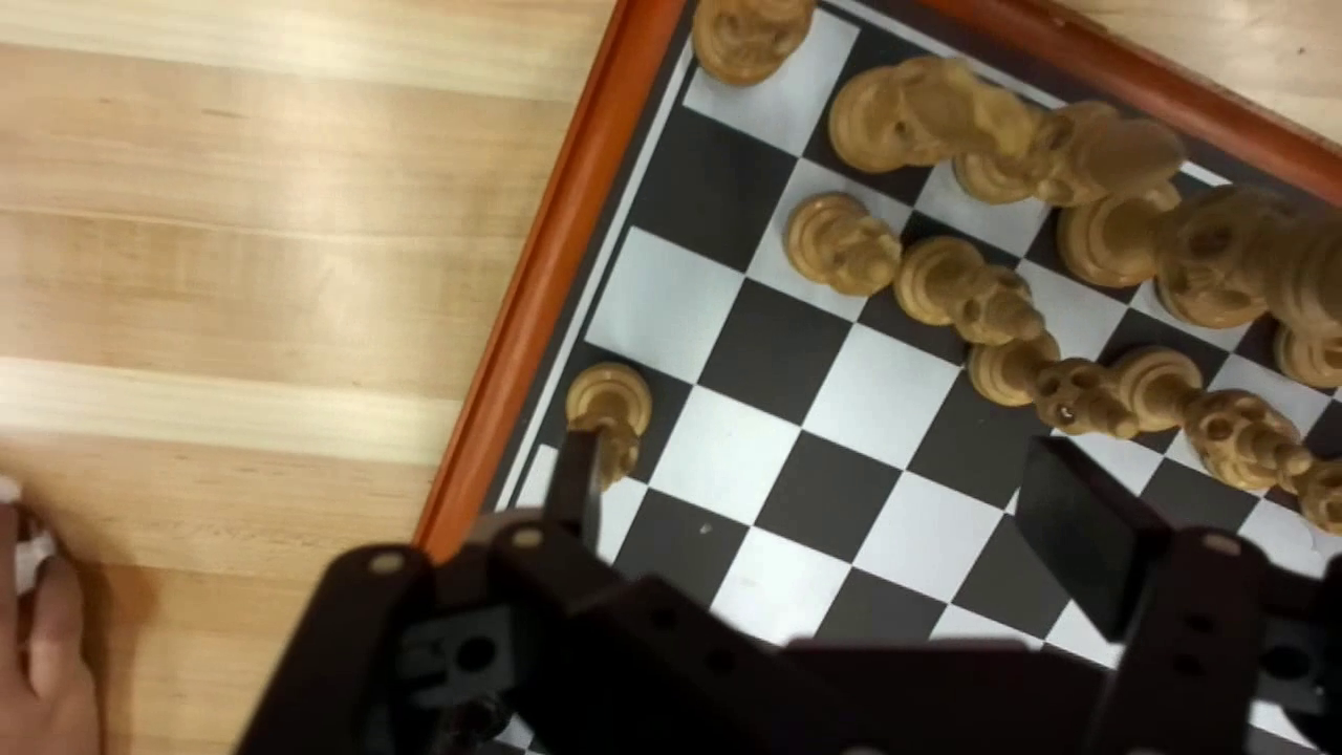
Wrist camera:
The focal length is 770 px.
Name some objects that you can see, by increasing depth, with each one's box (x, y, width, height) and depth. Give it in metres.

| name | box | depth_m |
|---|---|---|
| wooden chess piece | [828, 57, 207, 116] | 0.173 |
| wooden chess piece | [1036, 102, 151, 105] | 0.173 |
| wooden chess piece | [1152, 186, 142, 142] | 0.181 |
| wooden chess piece | [785, 193, 117, 104] | 0.199 |
| wooden chess piece | [1034, 358, 105, 81] | 0.205 |
| wooden chess piece | [1184, 389, 129, 102] | 0.212 |
| wooden chess piece | [953, 105, 95, 101] | 0.227 |
| wooden chess piece | [895, 236, 149, 109] | 0.229 |
| wooden chess piece | [1058, 182, 123, 105] | 0.231 |
| wooden chess piece | [967, 332, 93, 75] | 0.241 |
| wooden chess piece | [1111, 347, 93, 85] | 0.242 |
| wooden chess piece | [565, 363, 87, 128] | 0.250 |
| chess board | [483, 0, 859, 667] | 0.265 |

